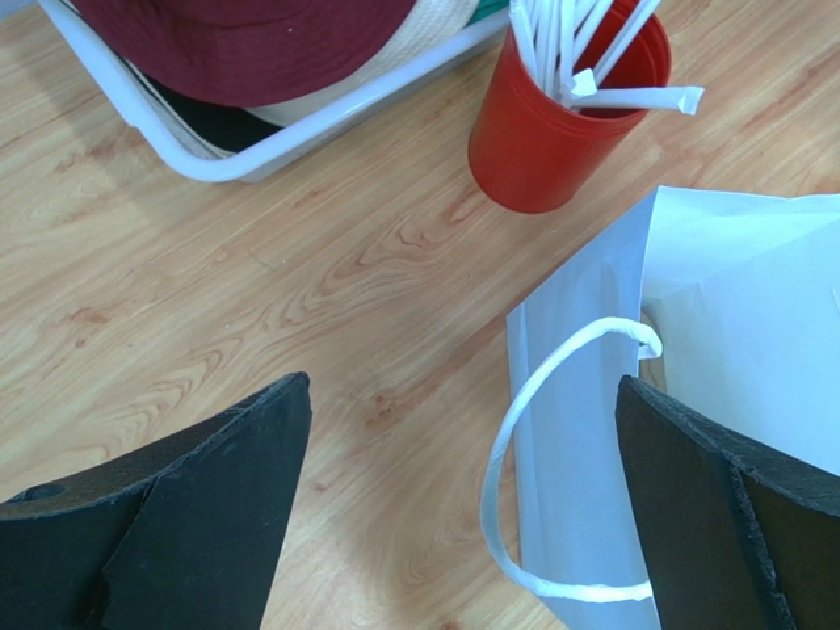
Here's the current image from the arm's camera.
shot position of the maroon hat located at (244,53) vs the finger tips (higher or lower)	higher
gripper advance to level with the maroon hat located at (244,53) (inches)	10.1
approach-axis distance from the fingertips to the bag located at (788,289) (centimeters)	12.5
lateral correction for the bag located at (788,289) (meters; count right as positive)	+0.172
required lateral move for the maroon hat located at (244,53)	left
